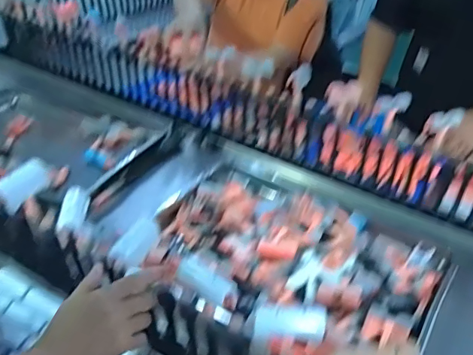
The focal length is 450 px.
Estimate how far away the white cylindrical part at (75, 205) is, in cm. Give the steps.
Endpoints: (79, 186), (69, 228)
True span ≈ 5.9 cm
Span in the image = √((79 − 69)² + (228 − 186)²) = 43 px
Distance from the camera = focal length × true span ÷ span in the image = 450 × 5.9 ÷ 43 = 61.7 cm
